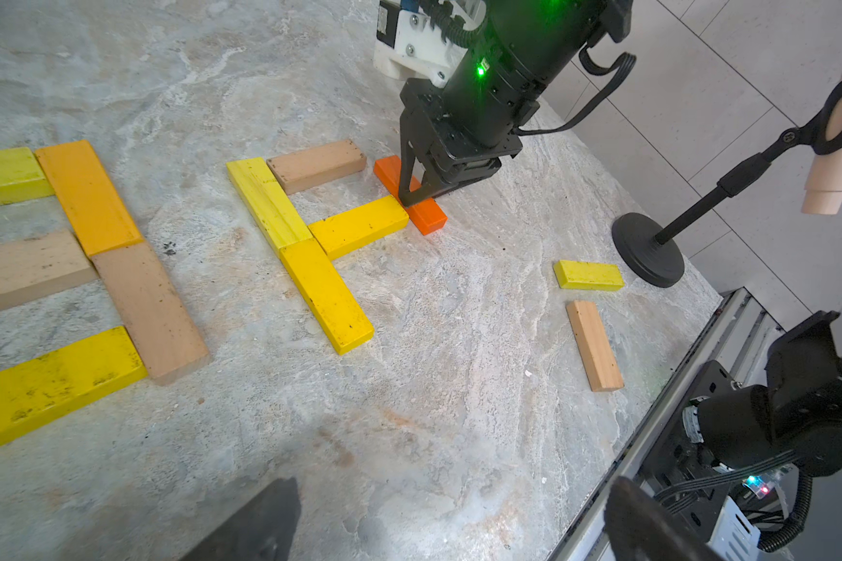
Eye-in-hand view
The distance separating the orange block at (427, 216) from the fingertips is 0.263 m.
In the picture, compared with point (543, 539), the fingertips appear higher.
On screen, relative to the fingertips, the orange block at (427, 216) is higher.
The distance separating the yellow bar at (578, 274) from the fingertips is 0.320 m.
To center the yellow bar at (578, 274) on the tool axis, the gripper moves 0.145 m to the right and 0.051 m down.
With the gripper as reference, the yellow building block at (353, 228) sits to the left.
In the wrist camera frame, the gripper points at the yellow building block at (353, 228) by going up.
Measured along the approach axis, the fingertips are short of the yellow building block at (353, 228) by 0.217 m.
